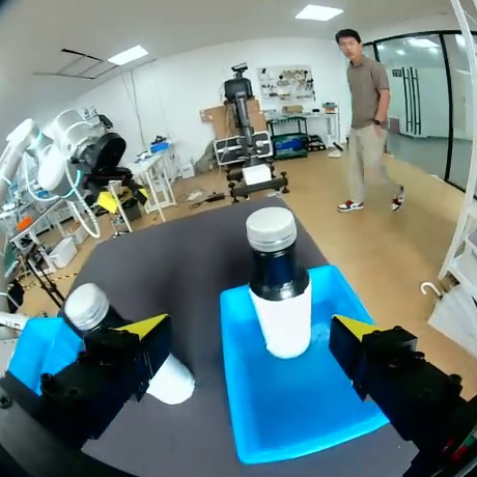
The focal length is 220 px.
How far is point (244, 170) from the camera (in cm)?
237.8
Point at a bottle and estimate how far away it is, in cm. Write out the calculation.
Position in the image: (280, 285)
Edges: (249, 284), (310, 281)
Apparent size = sqrt((310 - 249)^2 + (284 - 281)^2) = 61 px
Real size: about 5.8 cm
Distance from the camera = focal length * real size / apparent size = 220 * 5.8 / 61 = 20.9 cm
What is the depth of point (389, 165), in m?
2.84
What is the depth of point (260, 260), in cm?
18.2
